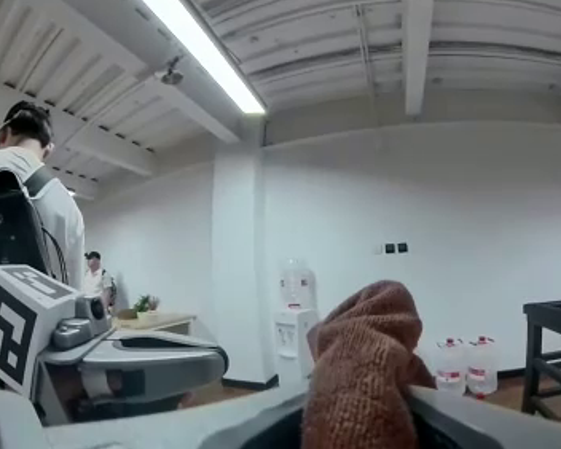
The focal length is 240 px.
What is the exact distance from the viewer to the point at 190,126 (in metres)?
2.89

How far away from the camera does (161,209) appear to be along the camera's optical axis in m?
3.17

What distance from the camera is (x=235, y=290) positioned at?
231.8 cm

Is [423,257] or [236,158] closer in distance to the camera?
[423,257]

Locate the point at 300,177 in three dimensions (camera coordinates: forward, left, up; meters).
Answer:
(2.392, -0.183, 0.459)

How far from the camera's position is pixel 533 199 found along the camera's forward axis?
4.586 ft

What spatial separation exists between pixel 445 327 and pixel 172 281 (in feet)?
9.79

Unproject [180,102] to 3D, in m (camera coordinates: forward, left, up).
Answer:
(2.001, 0.853, 1.005)

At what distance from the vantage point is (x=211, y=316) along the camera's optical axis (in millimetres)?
2613

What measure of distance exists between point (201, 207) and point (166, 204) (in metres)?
0.61

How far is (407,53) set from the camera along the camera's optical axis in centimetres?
140.1

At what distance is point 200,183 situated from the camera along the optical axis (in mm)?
2949

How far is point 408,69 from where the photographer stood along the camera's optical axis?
1.51 m

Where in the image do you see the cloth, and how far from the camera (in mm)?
[359, 421], 54 mm

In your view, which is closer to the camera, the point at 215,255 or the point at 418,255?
the point at 418,255

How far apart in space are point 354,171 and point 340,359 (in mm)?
2259

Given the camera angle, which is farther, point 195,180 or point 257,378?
point 195,180

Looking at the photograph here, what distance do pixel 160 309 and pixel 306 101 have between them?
2919 millimetres
